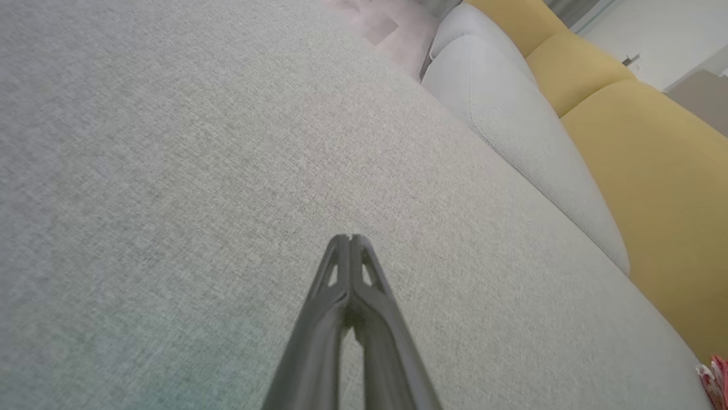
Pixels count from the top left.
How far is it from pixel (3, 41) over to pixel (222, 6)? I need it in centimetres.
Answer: 14.0 cm.
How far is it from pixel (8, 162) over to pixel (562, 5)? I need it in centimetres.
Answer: 397.3 cm.
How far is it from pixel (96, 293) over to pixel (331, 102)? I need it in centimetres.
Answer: 18.1 cm.
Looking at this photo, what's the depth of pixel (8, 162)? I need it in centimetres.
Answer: 10.2 cm.
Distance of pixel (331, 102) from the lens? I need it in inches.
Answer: 9.2 in.
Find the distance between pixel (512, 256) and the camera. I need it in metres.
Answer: 0.262 m.
